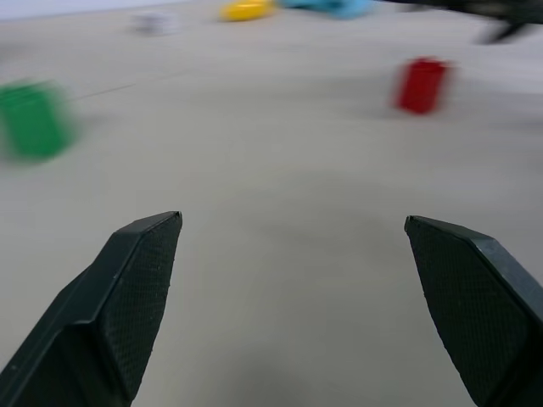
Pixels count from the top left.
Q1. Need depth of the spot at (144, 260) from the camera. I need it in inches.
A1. 3 in

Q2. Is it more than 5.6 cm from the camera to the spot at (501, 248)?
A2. Yes

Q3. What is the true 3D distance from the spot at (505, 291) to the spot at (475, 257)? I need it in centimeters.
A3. 1 cm

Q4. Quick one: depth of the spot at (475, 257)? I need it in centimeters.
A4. 7 cm

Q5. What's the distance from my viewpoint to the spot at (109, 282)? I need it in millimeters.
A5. 61 mm

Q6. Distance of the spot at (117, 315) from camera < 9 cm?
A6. Yes

